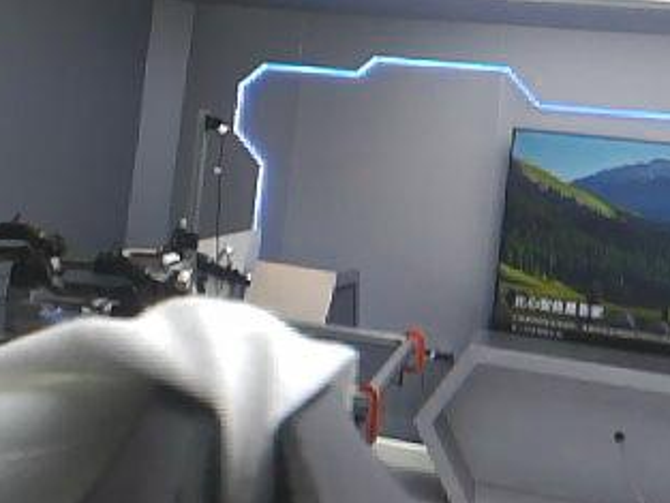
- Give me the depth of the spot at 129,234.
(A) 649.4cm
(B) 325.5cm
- (A) 649.4cm
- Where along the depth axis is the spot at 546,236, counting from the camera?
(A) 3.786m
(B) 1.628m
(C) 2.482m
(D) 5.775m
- (D) 5.775m
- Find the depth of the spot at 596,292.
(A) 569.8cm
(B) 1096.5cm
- (A) 569.8cm
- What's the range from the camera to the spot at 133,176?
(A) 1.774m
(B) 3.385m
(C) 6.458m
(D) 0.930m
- (C) 6.458m
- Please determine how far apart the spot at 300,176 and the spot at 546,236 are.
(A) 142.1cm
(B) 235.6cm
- (A) 142.1cm
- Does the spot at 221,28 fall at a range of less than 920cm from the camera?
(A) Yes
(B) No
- (A) Yes
